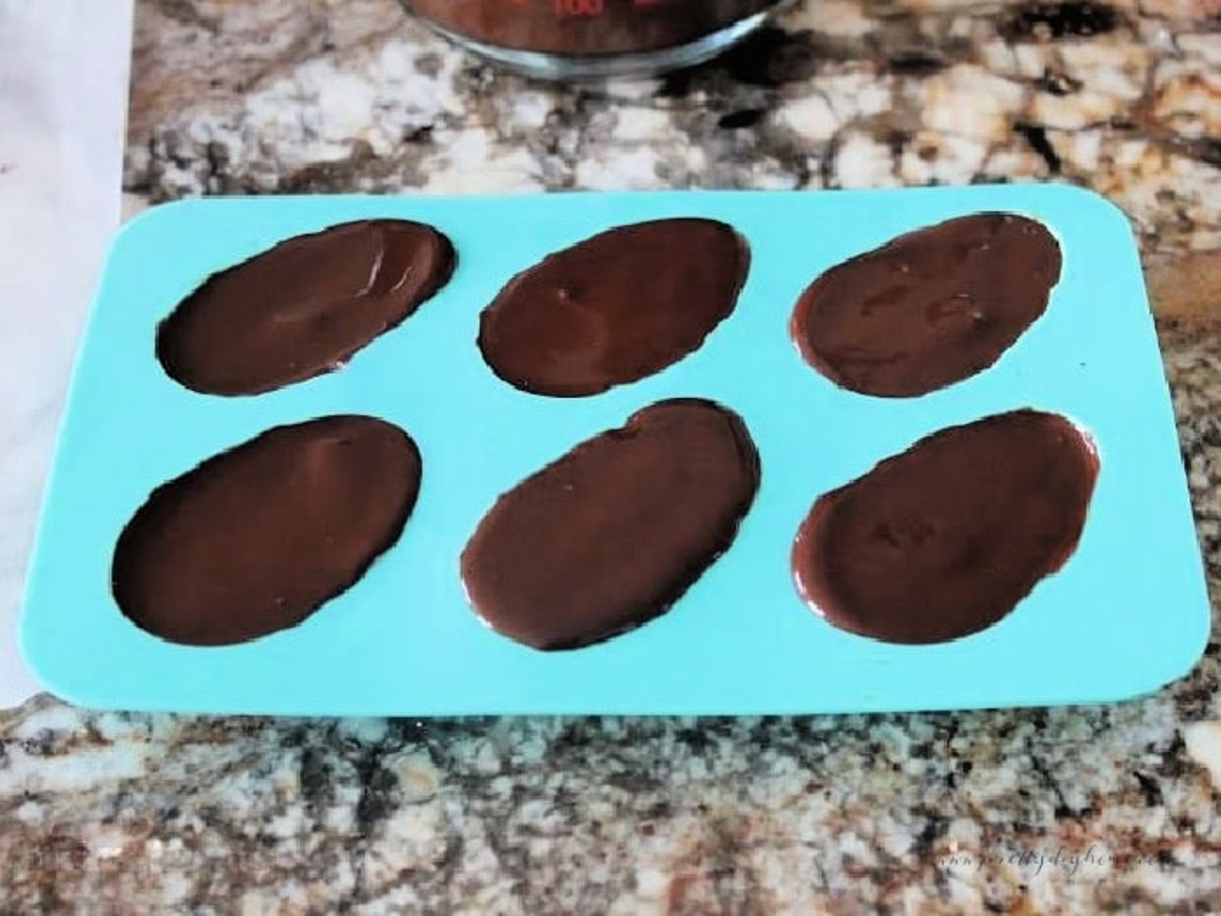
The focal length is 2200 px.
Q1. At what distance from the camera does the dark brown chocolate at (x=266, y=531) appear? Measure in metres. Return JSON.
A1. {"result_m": 0.476}

